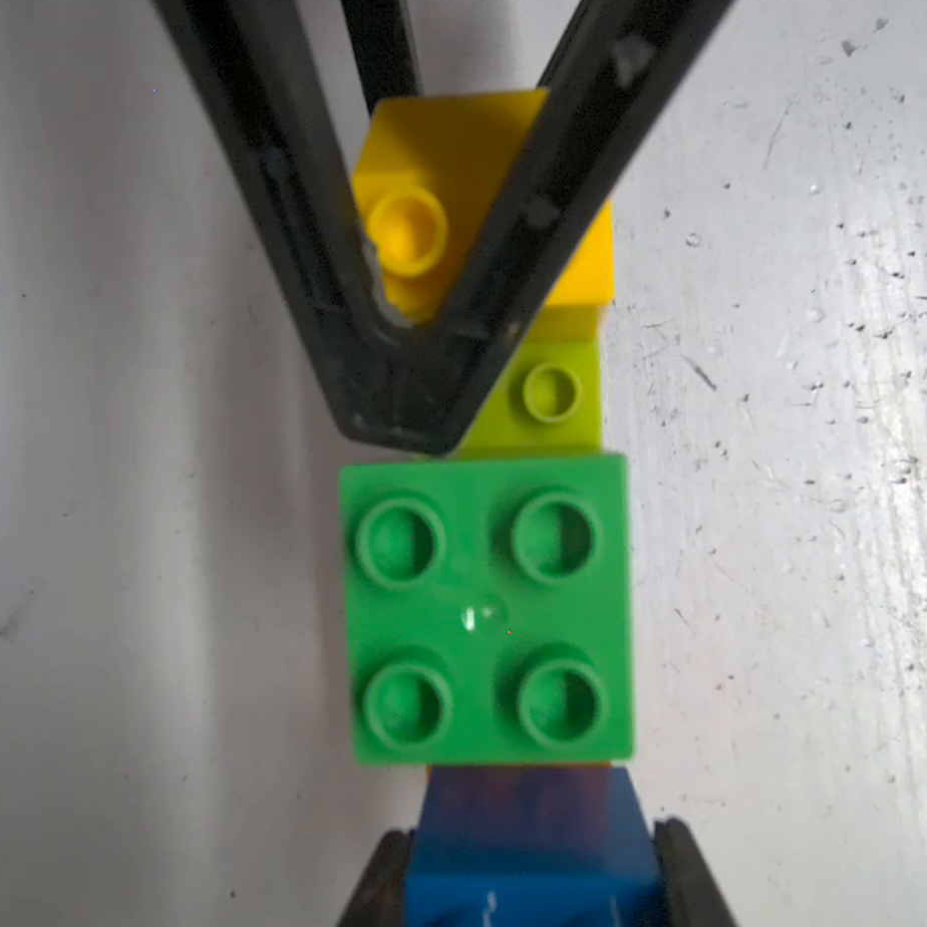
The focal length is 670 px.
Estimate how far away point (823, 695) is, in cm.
16.4
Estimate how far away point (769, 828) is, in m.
0.164
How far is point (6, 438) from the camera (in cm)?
17.9
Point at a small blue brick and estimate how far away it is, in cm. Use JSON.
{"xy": [536, 905], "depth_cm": 7.2}
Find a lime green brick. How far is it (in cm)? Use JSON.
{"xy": [563, 416], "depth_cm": 9.3}
